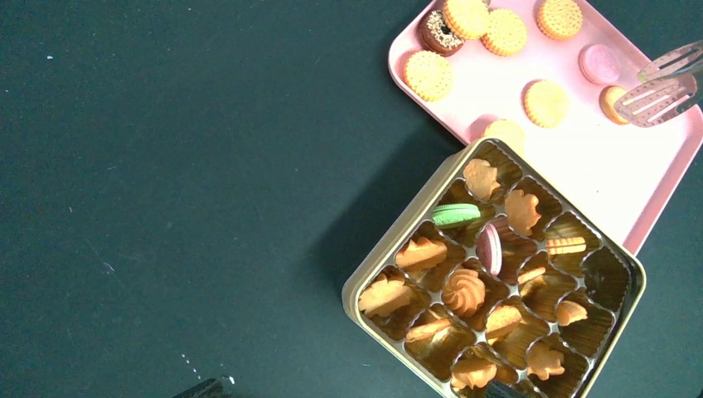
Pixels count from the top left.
<question>More than 10 centimeters wide: is that true of the orange cookie near (545, 101)?</question>
<answer>Nope</answer>
<question>distance camera the mostly compartmented tin near (516, 323)
[centimeters] Just the number.</question>
<answer>28.5</answer>
<question>The orange cookie near (545, 101) and the pink tray near (613, 165): distance? [centimeters] Just the number.</question>
<answer>9.8</answer>
